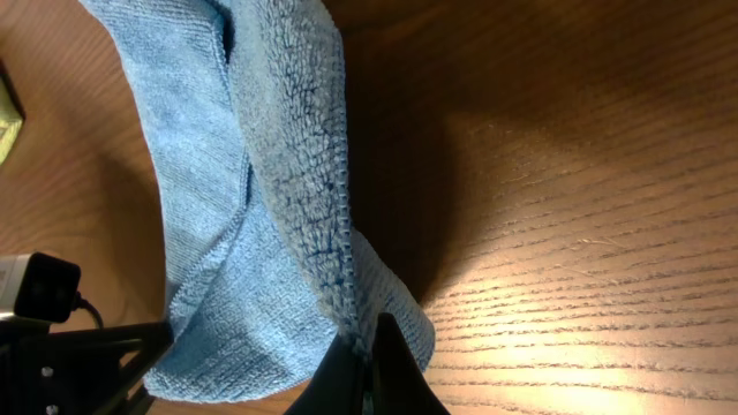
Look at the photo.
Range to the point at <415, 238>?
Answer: 17.3cm.
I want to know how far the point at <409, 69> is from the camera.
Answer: 15.7cm.
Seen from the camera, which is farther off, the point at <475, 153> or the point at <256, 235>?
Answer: The point at <256, 235>.
